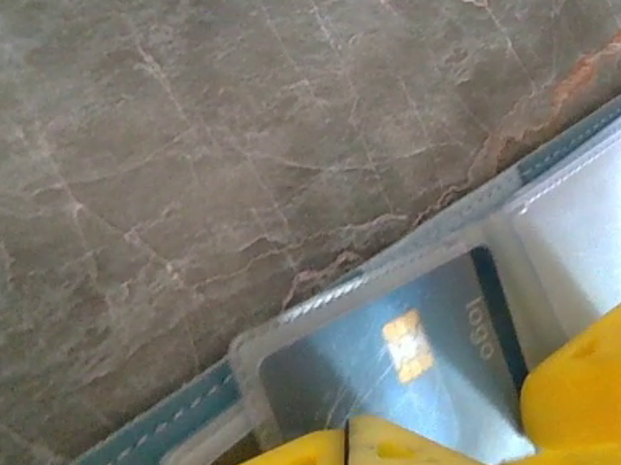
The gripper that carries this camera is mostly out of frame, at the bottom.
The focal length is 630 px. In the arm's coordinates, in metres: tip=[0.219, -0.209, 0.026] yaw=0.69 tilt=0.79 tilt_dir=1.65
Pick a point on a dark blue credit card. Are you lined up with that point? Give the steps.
Dark blue credit card: pixel (423, 356)
Going straight down, the gripper lands at: (307, 437)
Error right in the picture ≈ 0.020 m
Error up in the picture ≈ 0.013 m
Picture right, in the arm's axes = (cos(yaw), sin(yaw)) = (cos(0.69), sin(0.69)) = (0.771, 0.637)
Picture up, in the arm's axes = (-sin(yaw), cos(yaw)) = (-0.637, 0.771)
Move = error right × picture right + error up × picture up = 0.020 × (0.771, 0.637) + 0.013 × (-0.637, 0.771) = (0.007, 0.023) m
Goal = tip + move = (0.219, -0.209) + (0.007, 0.023) = (0.226, -0.186) m
Length of the move = √(0.007² + 0.023²) = 0.024 m
Lined up (within 0.02 m)? 0.024 ≥ 0.02, so no
